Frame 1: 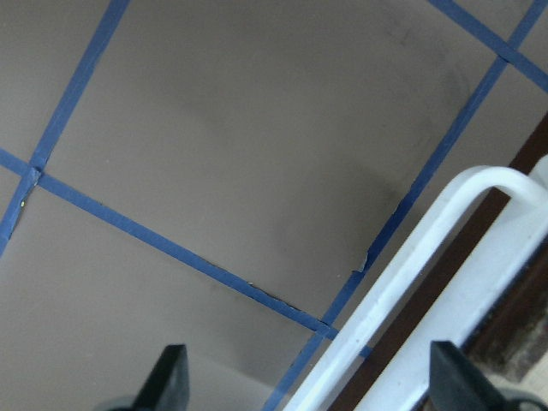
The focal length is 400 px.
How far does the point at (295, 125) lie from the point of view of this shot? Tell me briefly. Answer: Approximately 11.0 inches.
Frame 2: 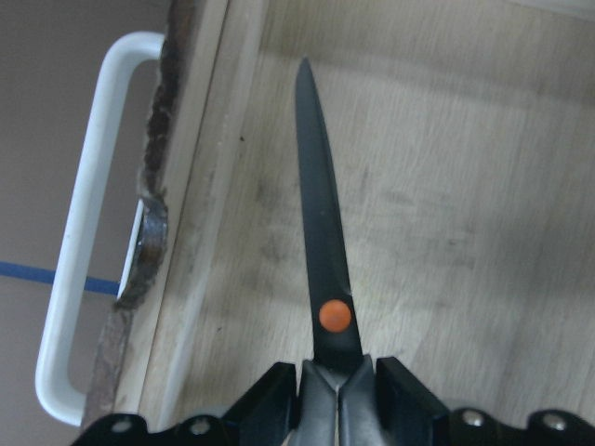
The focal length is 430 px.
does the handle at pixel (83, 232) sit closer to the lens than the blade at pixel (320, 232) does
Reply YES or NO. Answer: NO
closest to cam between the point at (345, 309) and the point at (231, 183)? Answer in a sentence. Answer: The point at (345, 309) is closer to the camera.
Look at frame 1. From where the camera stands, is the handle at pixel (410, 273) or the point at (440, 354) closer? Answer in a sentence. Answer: The point at (440, 354) is closer to the camera.
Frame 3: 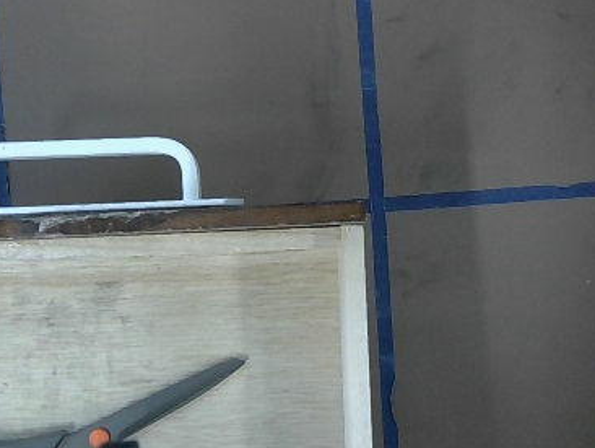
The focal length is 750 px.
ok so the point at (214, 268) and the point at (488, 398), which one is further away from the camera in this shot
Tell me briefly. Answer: Probably the point at (488, 398).
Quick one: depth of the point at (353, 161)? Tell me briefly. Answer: About 19.5 inches.
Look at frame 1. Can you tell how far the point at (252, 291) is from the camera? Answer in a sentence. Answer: The point at (252, 291) sits about 11.9 inches away.
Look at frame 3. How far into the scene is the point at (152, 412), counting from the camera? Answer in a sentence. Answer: Its depth is about 15.4 inches.
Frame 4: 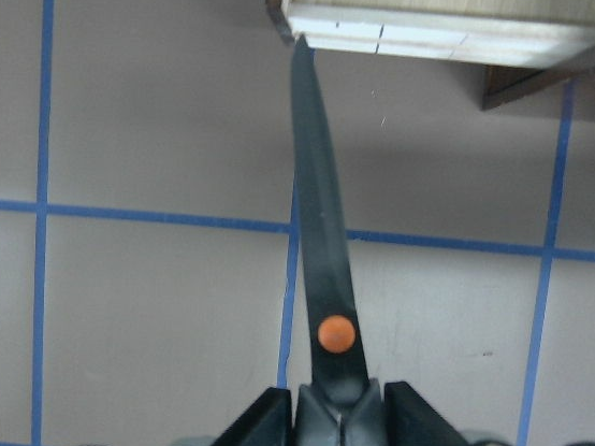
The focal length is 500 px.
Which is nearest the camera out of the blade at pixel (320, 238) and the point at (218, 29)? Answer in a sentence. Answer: The blade at pixel (320, 238) is closer to the camera.
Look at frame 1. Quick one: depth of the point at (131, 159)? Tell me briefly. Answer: 10.7 inches from the camera.
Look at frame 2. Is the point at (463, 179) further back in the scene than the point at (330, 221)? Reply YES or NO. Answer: YES
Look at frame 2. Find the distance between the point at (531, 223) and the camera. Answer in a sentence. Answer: That's 8.5 inches.
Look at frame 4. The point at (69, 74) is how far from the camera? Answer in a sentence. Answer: It's about 17.9 inches away.
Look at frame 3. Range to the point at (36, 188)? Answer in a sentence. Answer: It's about 19.6 inches away.
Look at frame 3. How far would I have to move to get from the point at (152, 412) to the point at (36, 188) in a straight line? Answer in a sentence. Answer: It's about 7.4 inches.
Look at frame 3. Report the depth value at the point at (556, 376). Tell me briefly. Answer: Roughly 20.3 inches.
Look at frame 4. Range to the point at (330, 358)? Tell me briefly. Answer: Approximately 5.6 inches.
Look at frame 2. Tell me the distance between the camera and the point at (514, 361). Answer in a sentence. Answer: The camera is 8.6 inches from the point at (514, 361).
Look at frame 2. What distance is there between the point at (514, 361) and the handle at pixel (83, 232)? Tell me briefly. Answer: Roughly 8.4 inches in a straight line.
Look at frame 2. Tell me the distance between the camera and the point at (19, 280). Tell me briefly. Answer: Roughly 12.3 inches from the viewpoint.
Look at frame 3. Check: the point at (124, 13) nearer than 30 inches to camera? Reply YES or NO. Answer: YES
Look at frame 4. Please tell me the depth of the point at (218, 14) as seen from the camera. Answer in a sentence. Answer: The camera is 17.6 inches from the point at (218, 14).
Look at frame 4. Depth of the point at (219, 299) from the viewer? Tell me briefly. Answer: Around 18.7 inches.
